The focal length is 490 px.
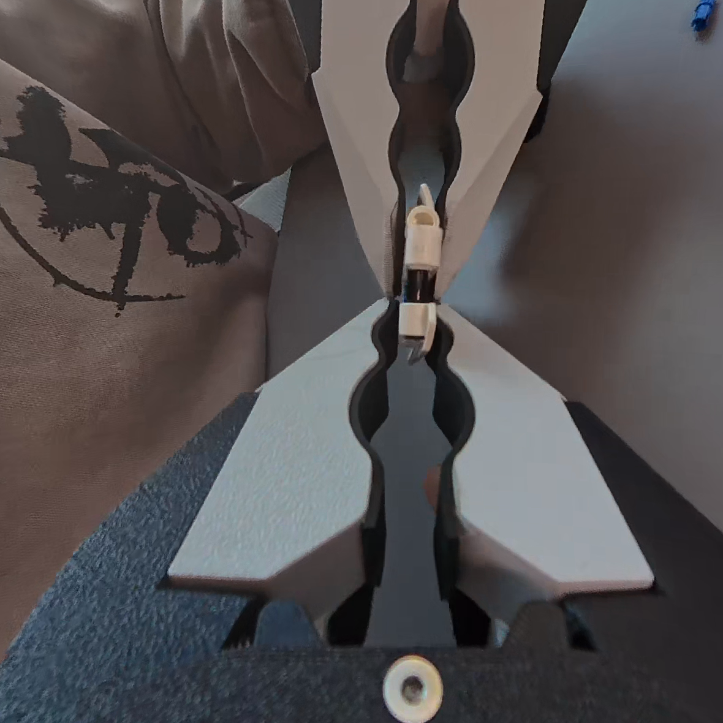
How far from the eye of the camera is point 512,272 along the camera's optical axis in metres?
0.181

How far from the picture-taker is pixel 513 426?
86 millimetres

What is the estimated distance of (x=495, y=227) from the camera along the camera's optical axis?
0.642 feet

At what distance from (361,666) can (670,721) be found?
1.20 inches

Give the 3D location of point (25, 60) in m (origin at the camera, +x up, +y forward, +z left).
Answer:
(0.164, 0.285, 0.179)

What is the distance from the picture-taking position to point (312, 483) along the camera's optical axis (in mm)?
79

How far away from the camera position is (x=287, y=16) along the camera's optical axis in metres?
0.248

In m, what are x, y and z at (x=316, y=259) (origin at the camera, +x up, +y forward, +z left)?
(0.059, 0.284, 0.023)

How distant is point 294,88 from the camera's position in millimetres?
271

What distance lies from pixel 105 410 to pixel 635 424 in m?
0.217

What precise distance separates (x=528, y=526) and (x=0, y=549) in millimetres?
209

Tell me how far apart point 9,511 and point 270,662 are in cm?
19.8

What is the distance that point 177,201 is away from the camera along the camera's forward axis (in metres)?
0.297

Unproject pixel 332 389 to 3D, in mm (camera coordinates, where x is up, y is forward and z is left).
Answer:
(-5, 97, 5)

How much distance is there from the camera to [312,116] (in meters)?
0.297

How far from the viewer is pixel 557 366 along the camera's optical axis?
154 millimetres
